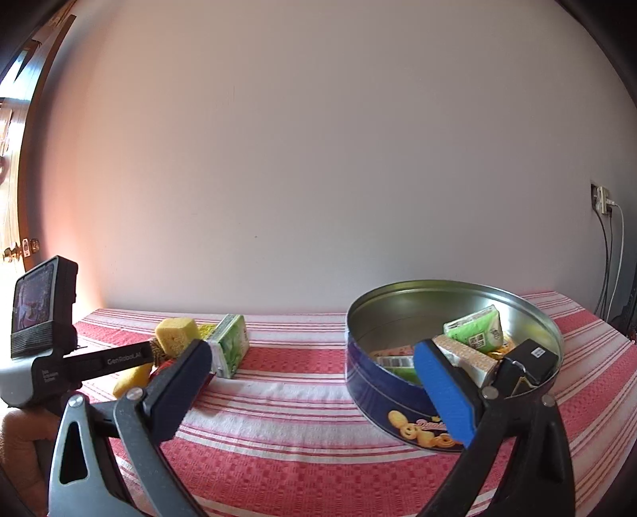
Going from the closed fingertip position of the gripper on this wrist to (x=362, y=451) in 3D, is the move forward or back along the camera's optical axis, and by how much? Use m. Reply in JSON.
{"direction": "forward", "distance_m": 0.024}

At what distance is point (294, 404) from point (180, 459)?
124 millimetres

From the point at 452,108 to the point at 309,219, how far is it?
0.327 m

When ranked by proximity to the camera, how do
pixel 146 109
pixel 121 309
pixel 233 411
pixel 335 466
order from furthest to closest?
1. pixel 121 309
2. pixel 146 109
3. pixel 233 411
4. pixel 335 466

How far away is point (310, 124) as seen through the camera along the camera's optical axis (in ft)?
1.090

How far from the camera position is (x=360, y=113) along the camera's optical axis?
32.0cm

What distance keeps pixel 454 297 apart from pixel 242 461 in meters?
0.346

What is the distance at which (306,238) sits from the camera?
387 mm

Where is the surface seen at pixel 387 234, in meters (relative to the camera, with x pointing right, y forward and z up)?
(0.123, 0.374, 0.060)

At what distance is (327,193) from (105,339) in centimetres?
47.4

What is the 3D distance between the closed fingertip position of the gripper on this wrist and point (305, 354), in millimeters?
185

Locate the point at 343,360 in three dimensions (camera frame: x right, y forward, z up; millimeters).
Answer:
(40, 280, -107)

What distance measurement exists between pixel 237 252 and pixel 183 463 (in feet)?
1.089

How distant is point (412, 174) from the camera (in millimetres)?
342

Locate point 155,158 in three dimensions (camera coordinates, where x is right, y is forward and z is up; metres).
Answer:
(-0.298, 0.364, 0.219)

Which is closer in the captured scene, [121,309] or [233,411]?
[233,411]

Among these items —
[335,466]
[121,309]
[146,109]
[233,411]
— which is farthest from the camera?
[121,309]

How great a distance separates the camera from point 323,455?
0.154 metres

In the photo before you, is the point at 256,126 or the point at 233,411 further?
the point at 256,126

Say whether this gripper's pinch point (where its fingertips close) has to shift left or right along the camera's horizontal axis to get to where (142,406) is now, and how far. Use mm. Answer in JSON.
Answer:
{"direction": "left", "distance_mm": 56}

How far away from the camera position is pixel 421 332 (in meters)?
0.311

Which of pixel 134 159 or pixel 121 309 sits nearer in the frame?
pixel 134 159

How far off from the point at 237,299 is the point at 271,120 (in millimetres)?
316

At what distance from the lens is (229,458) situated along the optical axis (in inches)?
5.82

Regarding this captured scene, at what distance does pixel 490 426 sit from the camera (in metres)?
0.046

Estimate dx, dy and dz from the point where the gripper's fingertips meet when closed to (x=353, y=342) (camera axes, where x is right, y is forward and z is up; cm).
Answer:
(3.6, 7.4, -2.4)

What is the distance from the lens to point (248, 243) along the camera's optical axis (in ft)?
1.306
